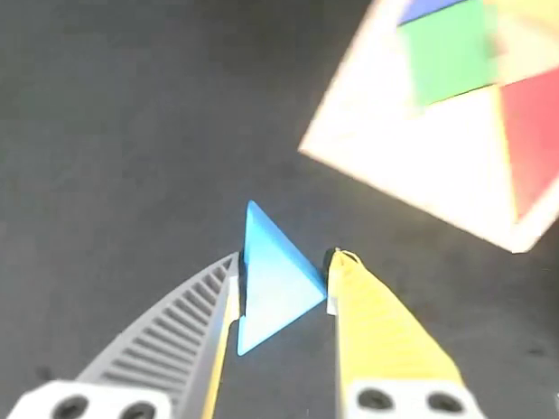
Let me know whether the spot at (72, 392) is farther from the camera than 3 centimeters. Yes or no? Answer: yes
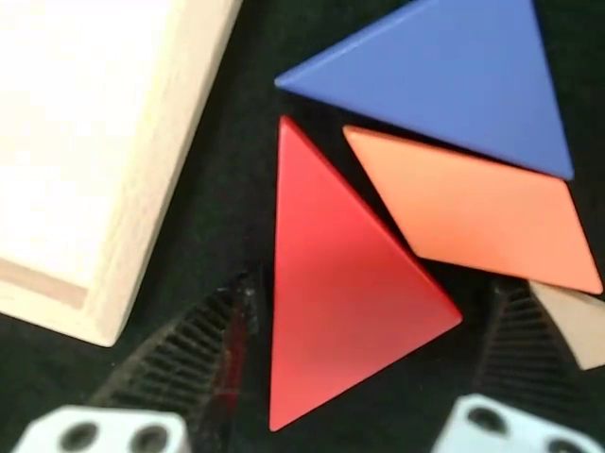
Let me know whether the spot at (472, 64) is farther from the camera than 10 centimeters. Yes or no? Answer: no
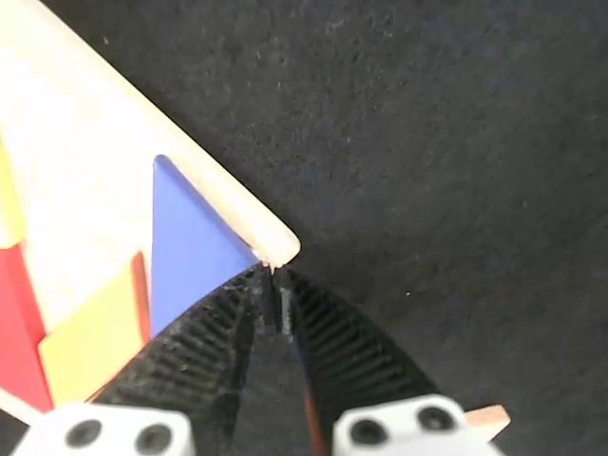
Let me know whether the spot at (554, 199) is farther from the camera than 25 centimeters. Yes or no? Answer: no
